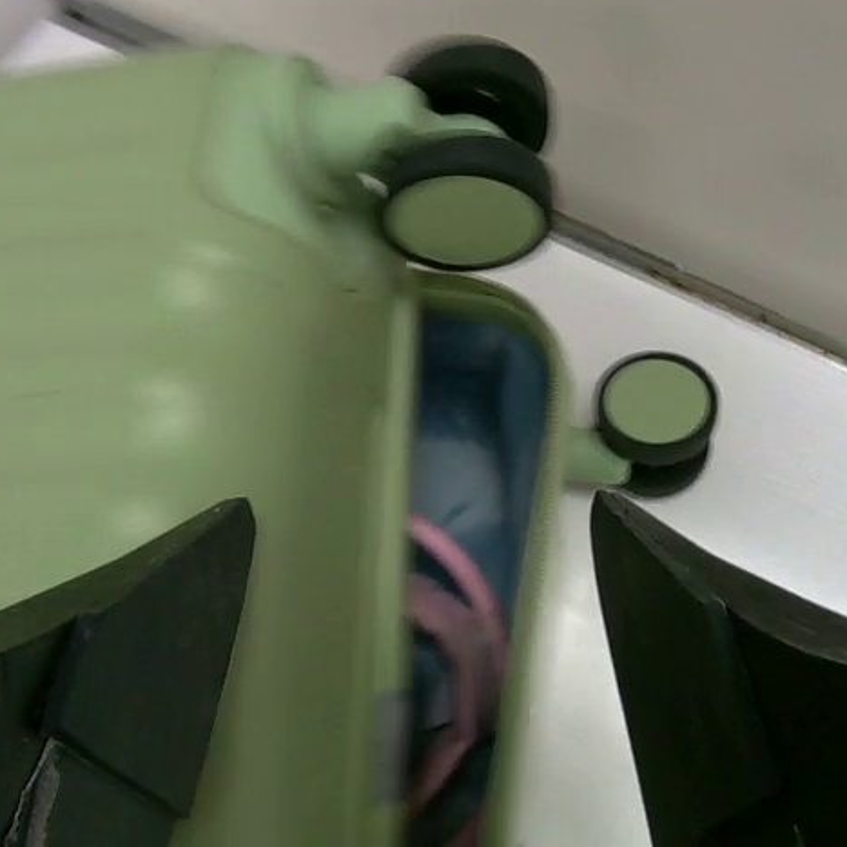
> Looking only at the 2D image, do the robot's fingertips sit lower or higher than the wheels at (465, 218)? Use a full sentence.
The robot's fingertips are lower in the 2D image.
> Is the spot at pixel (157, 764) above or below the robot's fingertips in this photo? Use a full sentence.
In the photo, the spot at pixel (157, 764) is below the robot's fingertips.
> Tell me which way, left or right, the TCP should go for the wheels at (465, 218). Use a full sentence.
To line up with the wheels at (465, 218), the gripper must shift right.
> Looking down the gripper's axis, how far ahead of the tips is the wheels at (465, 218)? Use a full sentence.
For the fingertips to be even with the wheels at (465, 218), the arm must advance 9 centimeters.
